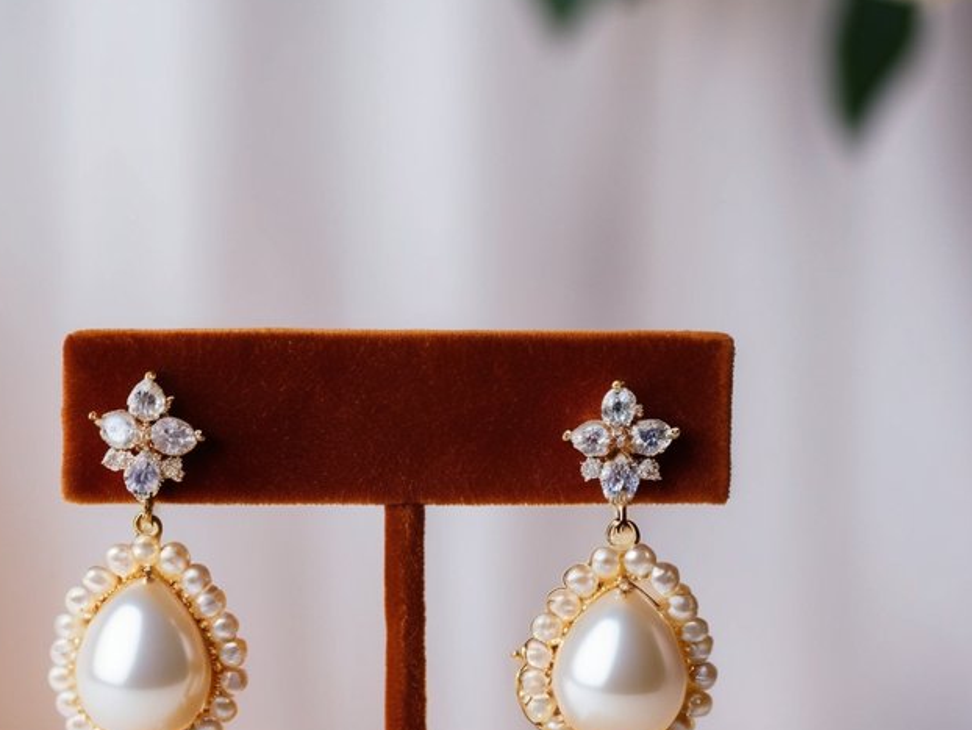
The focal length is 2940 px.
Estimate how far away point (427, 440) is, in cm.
28.3
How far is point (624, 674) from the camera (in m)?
0.274
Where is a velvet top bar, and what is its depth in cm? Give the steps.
Pixel: (399, 415)
Endpoints: (69, 415), (724, 408)
Span in the image = sqrt((724 - 69)**2 + (415 - 408)**2) = 655 px
Physical span ~ 6.3 cm
Distance = focal length * physical span / span in the image = 2940 * 6.3 / 655 = 28.3 cm
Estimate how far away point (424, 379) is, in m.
0.283
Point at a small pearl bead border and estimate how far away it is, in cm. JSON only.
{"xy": [205, 621], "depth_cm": 28.1}
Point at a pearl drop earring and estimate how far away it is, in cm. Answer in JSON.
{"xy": [146, 616], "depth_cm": 27.7}
